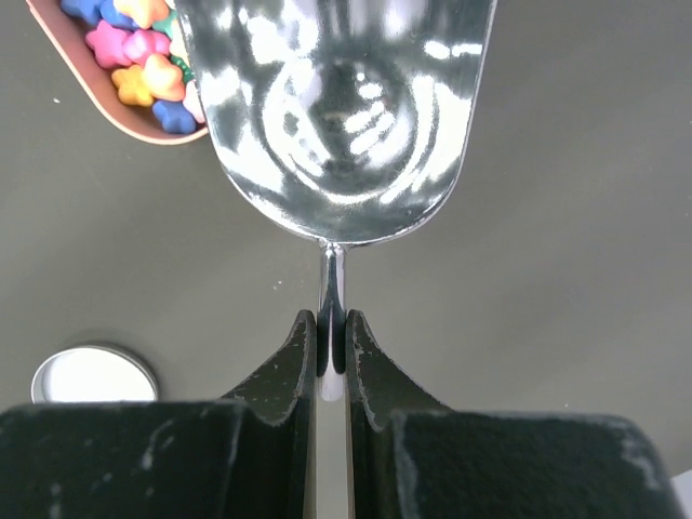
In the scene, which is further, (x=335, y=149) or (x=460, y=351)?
(x=460, y=351)

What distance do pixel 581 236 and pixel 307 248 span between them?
188mm

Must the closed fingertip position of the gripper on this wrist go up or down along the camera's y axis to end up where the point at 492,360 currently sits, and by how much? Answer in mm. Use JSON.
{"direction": "down", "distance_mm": 54}

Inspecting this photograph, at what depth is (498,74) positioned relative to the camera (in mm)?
251

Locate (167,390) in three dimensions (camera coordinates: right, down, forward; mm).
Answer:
(-133, 95, 313)

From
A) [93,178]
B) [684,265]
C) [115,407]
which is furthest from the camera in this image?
[684,265]

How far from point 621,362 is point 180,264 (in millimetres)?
338

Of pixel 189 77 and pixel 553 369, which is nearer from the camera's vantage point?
pixel 189 77

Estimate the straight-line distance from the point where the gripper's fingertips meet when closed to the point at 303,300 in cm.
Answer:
14.7

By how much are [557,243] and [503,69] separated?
4.78 inches

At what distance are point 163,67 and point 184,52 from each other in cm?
1.4

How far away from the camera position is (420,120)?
10.3 centimetres

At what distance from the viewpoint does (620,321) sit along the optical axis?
315 millimetres

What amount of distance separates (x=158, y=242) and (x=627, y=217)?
31.6 centimetres

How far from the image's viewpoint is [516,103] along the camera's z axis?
0.257 metres

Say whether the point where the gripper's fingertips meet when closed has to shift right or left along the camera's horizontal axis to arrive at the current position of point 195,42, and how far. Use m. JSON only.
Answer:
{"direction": "left", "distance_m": 0.029}

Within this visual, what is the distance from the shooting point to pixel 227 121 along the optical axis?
0.101 meters

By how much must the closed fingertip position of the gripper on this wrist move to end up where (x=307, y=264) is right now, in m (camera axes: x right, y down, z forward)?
(-0.022, -0.019, 0.136)

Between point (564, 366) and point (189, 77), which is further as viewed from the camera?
point (564, 366)

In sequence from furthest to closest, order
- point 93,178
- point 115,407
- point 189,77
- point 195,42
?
point 93,178, point 189,77, point 195,42, point 115,407

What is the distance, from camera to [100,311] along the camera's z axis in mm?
288

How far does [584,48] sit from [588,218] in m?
0.107

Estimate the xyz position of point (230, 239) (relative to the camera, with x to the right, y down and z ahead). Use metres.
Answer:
(-0.075, -0.015, 0.276)

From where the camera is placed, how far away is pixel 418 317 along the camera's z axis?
0.304 metres

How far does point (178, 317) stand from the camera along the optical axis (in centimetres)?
29.3

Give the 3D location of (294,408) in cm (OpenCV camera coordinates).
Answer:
(-0.9, 2.5, 7.2)

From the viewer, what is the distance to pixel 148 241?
10.76 inches
